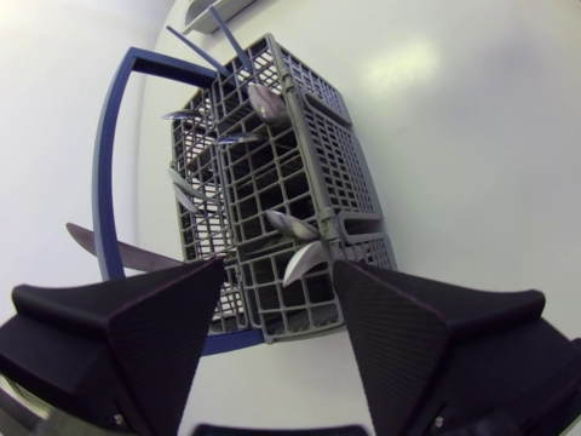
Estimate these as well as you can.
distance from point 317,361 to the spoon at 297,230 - 22.0 centimetres
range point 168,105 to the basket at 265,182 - 46.6 centimetres
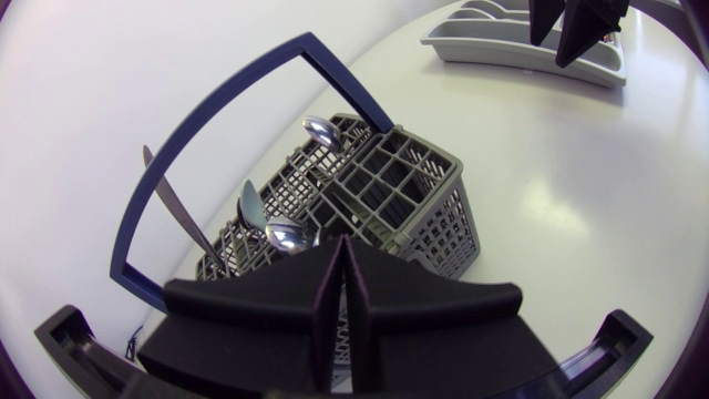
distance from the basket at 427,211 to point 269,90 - 56.6 centimetres
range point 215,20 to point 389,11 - 54.8 centimetres
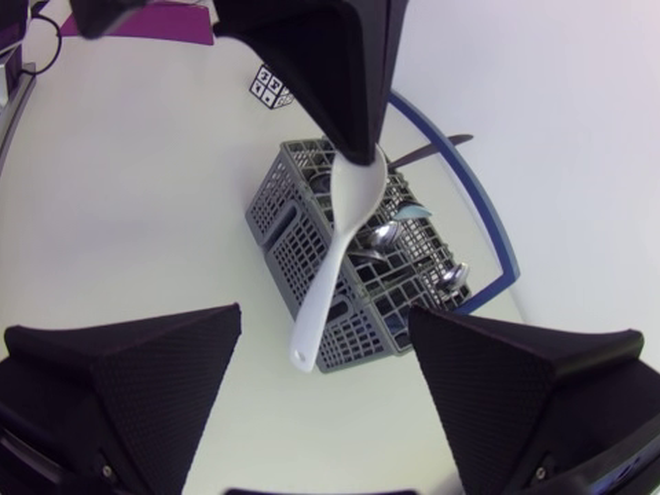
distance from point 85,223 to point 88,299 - 8.3 centimetres
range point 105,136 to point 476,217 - 75.9 centimetres
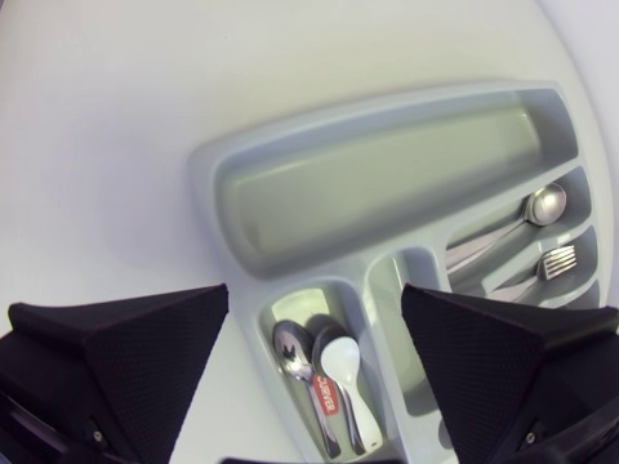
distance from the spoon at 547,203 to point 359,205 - 20.5 centimetres
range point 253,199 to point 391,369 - 13.9 centimetres
